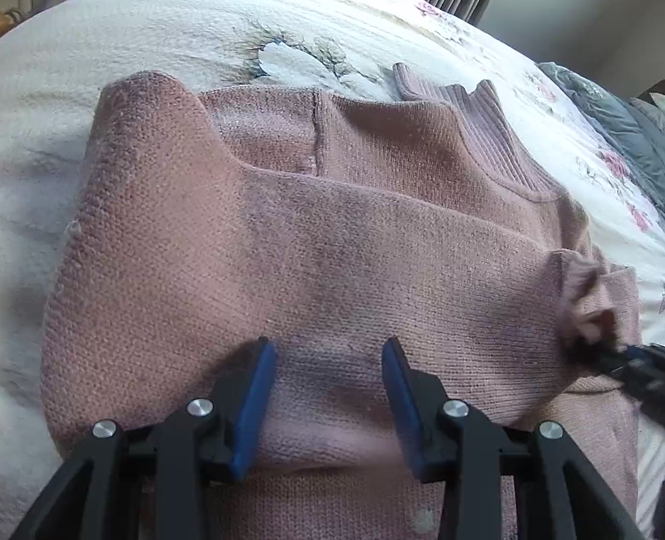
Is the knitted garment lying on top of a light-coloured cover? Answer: Yes, it is.
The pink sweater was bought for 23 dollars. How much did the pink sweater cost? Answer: The pink sweater cost 23 dollars.
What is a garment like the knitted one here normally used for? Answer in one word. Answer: Wearing
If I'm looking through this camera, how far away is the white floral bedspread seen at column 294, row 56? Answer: 0.212 meters
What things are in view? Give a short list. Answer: Pink sweater, floral bedspread, black and blue grippers
